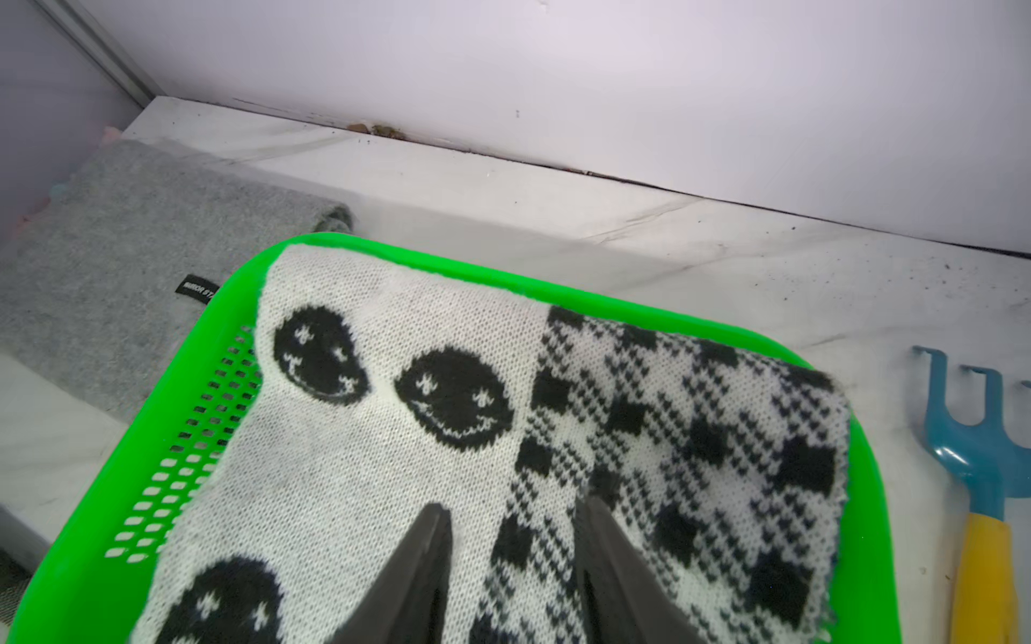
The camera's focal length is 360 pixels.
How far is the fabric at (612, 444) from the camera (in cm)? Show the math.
True size: about 30.5 cm
Endpoints: (229, 444), (847, 444)
Size in pixels = 847 - 229 = 618 px
Depth = focal length * true size / size in pixels = 360 * 30.5 / 618 = 17.8 cm
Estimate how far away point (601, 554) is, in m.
0.078
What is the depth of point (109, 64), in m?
0.437
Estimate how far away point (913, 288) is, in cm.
30.1
